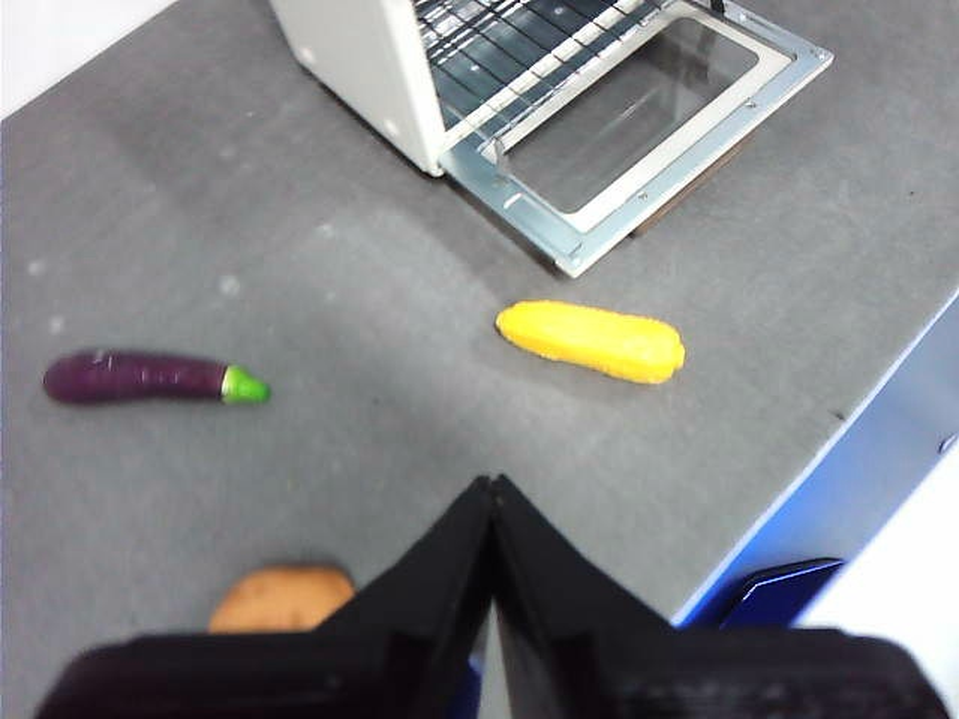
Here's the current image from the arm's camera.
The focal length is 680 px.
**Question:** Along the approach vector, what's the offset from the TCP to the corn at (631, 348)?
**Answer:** 0.329 meters

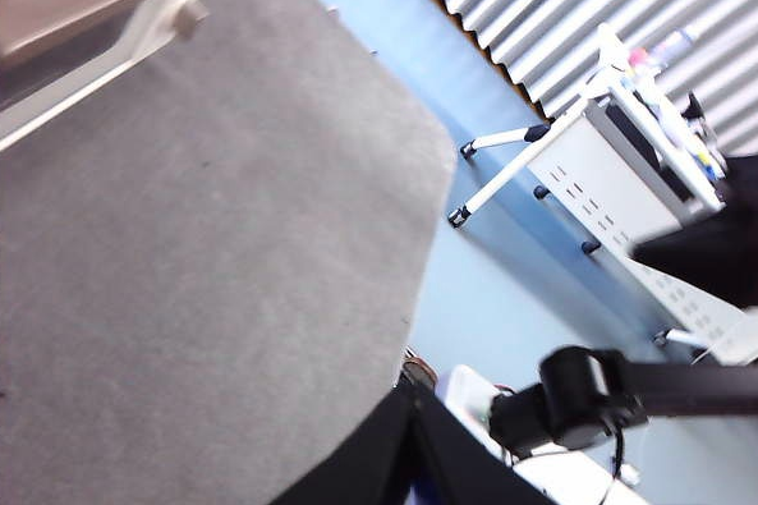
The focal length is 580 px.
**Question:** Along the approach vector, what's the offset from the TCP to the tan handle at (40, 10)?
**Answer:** 0.135 meters

